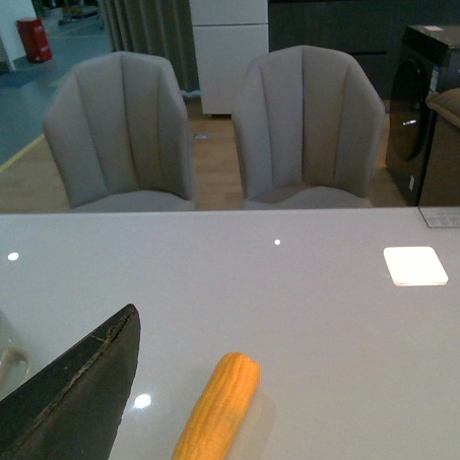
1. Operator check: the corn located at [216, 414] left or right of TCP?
Left
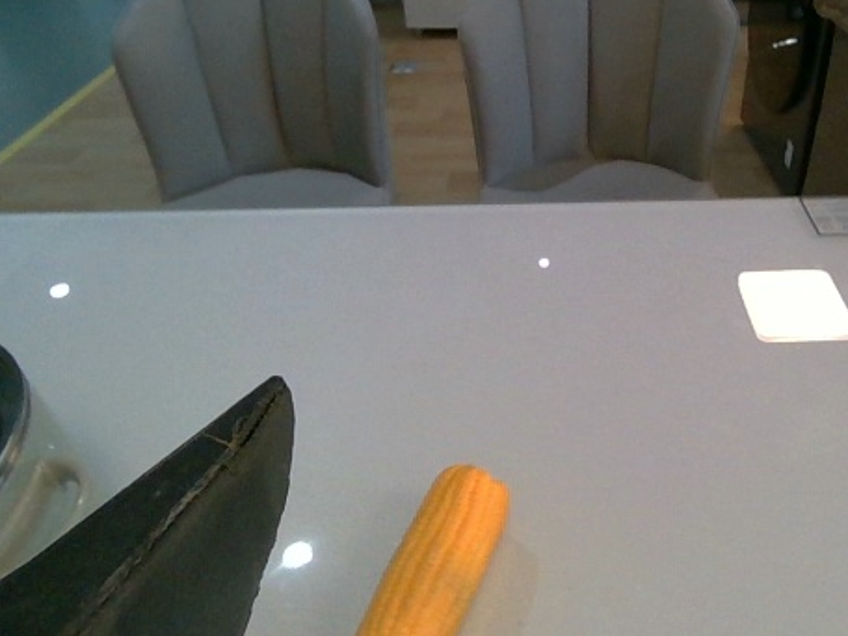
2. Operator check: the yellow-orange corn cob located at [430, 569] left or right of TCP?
Left
